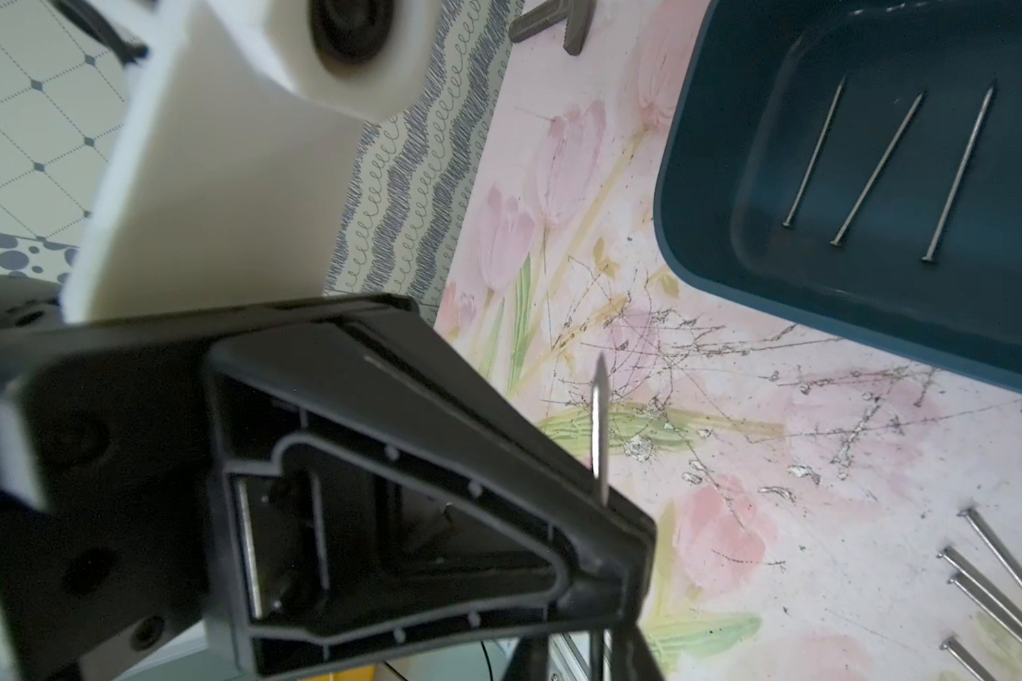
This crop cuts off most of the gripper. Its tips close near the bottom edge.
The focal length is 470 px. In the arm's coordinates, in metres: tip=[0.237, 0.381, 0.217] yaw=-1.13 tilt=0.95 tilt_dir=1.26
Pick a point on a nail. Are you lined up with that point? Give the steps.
Nail: at (837, 241)
Spot straight below the gripper: (866, 532)
Gap right in the picture ~ -0.001 m
Gap up in the picture ~ 0.139 m
Picture right, in the arm's axes = (cos(yaw), sin(yaw)) = (cos(-1.13), sin(-1.13)) = (0.427, -0.904)
Picture up, in the arm's axes = (-sin(yaw), cos(yaw)) = (0.904, 0.427)
Move = gap right * picture right + gap up * picture up = -0.001 * (0.427, -0.904) + 0.139 * (0.904, 0.427) = (0.125, 0.060) m
Target = tip + move = (0.237, 0.381) + (0.125, 0.060) = (0.362, 0.441) m
Length of the move = sqrt(0.125**2 + 0.060**2) = 0.139 m
Lined up (within 0.02 m)? 0.139 >= 0.02, so no
